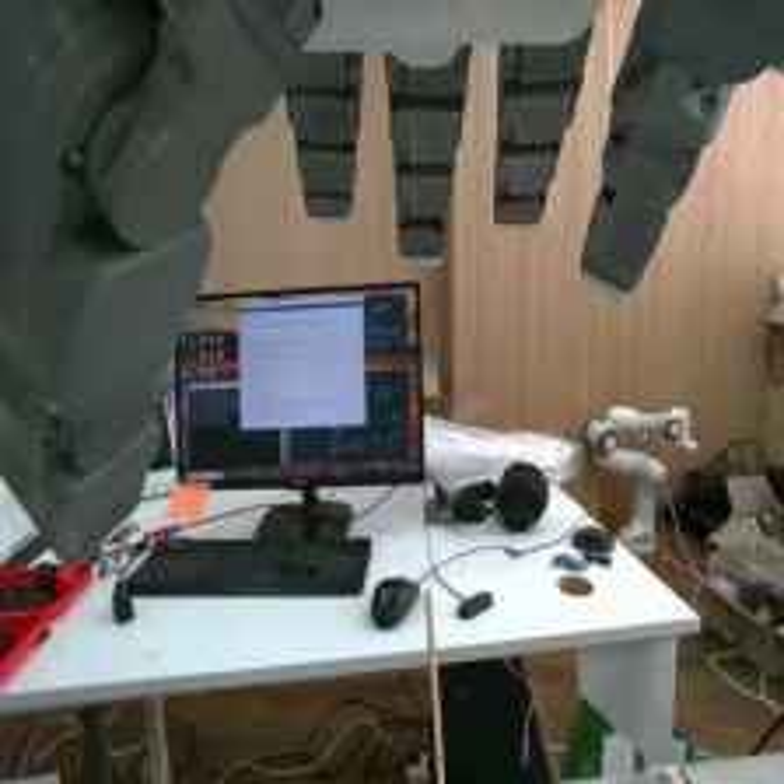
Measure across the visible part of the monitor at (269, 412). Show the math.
True span ≈ 52.5 cm
Opposite edges: (176, 416), (421, 407)
Apparent span = √((421 - 176)² + (416 - 407)²) = 245 px
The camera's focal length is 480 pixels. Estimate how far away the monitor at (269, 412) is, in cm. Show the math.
Depth = focal length × true span / apparent span = 480 × 52.5 / 245 = 102.9 cm
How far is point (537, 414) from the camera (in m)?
2.520
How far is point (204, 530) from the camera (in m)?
1.045
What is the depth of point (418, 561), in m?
0.901
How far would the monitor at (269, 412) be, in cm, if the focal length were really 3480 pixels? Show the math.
Depth = focal length × true span / apparent span = 3480 × 52.5 / 245 = 745.7 cm
